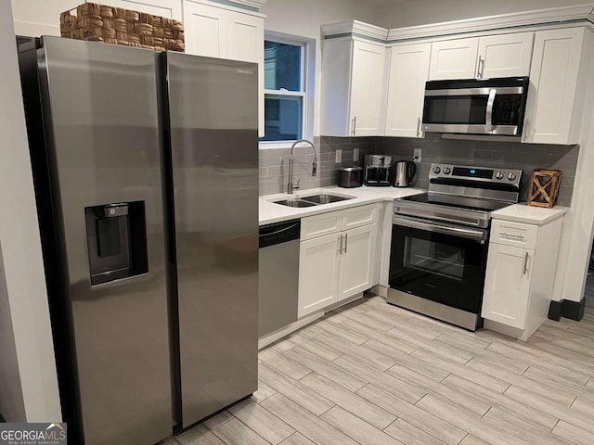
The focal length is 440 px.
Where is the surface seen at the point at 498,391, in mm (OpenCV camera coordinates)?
(1202, 1009, 2602)

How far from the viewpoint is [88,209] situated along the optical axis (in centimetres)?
169

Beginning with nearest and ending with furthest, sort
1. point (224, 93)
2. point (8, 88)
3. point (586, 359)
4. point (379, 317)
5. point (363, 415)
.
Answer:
point (8, 88), point (224, 93), point (363, 415), point (586, 359), point (379, 317)

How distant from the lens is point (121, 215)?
69.5 inches

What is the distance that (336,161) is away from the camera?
4211 mm

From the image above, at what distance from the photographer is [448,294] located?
3.39m

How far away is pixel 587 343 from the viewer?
318cm

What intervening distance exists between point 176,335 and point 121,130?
96cm

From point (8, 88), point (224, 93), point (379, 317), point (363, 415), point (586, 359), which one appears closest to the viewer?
point (8, 88)

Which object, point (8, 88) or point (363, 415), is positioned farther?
point (363, 415)

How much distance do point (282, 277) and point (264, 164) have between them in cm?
104

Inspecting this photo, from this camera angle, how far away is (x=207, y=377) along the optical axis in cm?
221

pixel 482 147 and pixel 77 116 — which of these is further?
pixel 482 147

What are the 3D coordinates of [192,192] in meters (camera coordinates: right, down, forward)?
(-0.47, -0.13, 1.95)

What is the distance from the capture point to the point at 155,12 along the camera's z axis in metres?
2.34

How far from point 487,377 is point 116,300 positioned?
7.39 feet

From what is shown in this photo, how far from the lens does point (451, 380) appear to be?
270 cm

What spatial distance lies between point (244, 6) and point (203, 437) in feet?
8.20

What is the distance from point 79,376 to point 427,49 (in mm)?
3459

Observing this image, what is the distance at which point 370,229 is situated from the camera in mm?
3658

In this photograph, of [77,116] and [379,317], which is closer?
[77,116]

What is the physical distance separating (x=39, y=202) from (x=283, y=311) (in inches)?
69.3

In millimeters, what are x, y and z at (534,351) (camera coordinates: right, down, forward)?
(1654, 903, 3047)
